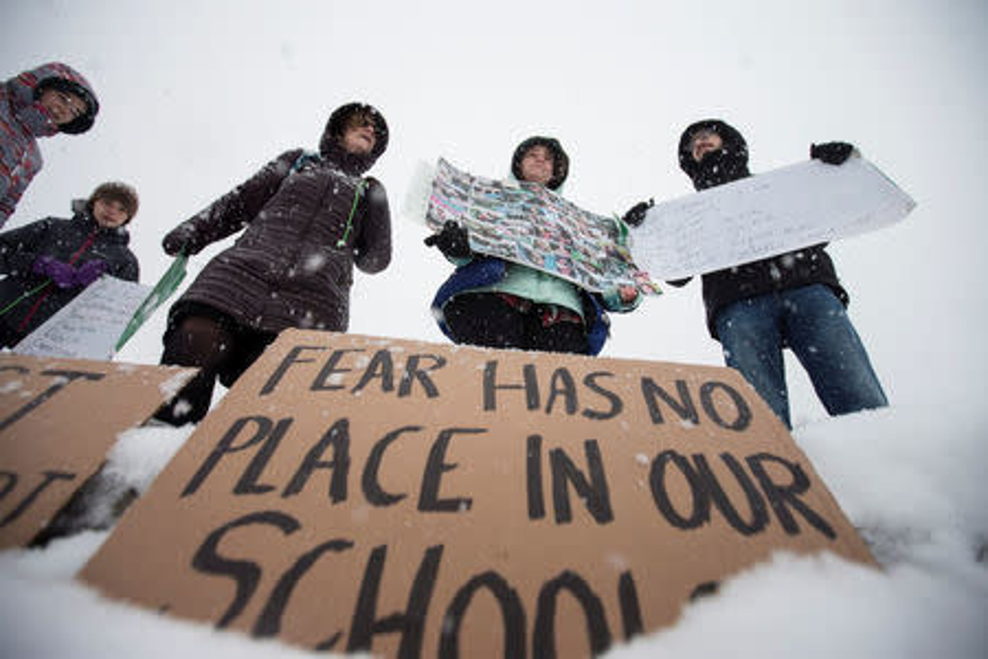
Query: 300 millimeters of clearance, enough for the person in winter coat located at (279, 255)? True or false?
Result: False
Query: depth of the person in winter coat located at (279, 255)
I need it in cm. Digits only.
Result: 185.0
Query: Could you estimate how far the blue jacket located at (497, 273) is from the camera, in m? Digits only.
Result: 1.978
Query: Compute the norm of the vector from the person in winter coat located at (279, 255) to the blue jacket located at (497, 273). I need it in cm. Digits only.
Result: 74.6
